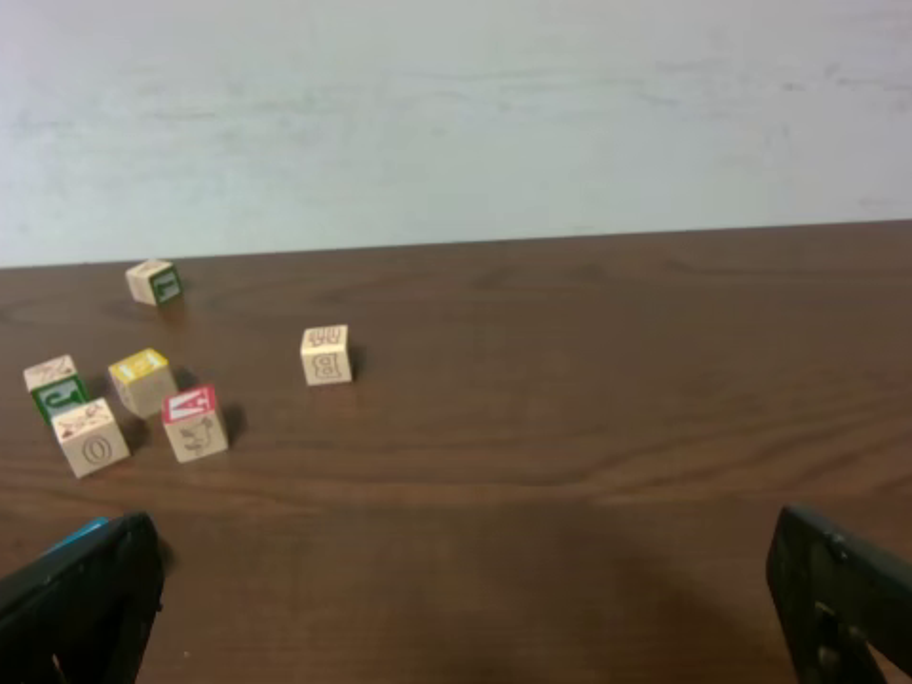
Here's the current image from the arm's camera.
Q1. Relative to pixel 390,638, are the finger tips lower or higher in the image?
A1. higher

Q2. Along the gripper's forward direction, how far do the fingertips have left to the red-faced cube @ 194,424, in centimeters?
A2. approx. 22.9 centimeters

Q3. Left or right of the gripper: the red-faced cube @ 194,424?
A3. left

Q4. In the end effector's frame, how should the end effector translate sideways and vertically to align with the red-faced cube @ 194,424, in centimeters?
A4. left: 15.0 centimeters / down: 12.1 centimeters

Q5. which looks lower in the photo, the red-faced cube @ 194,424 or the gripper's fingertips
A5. the gripper's fingertips

